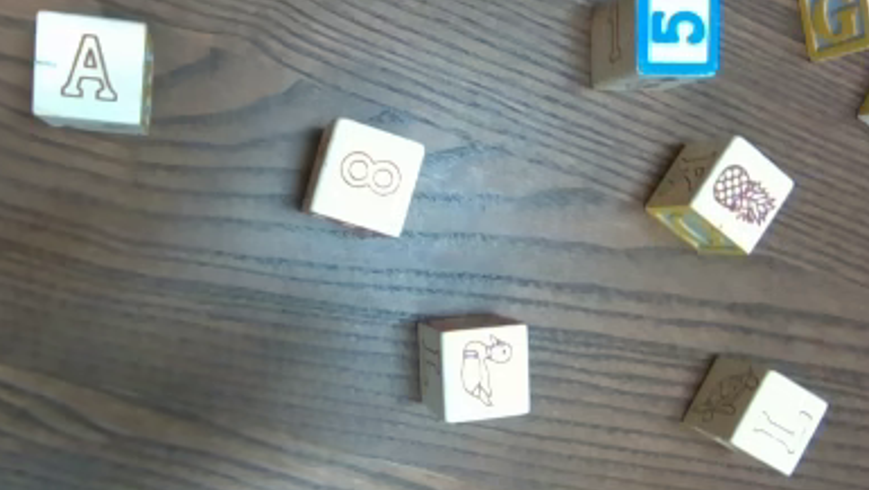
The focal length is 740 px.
Rejecting the object shown higher in the frame, which of the white-faced cube near column 91, row 50 or the owl cube near column 723, row 193 would be chosen?
Answer: the owl cube
If someone viewed this photo upside down, would the owl cube near column 723, row 193 look lower than the white-faced cube near column 91, row 50 to them?
Answer: no
If a robot told to pick up whichever of the owl cube near column 723, row 193 or the white-faced cube near column 91, row 50 is on the right grabbed the wrong one, which did it grab?
Answer: the white-faced cube
Which vertical rule-of-thirds line is the white-faced cube near column 91, row 50 farther from: left or right?
Answer: right
If the owl cube near column 723, row 193 were slid straight up to the top edge of the photo, would it still be in the right half?
Answer: yes
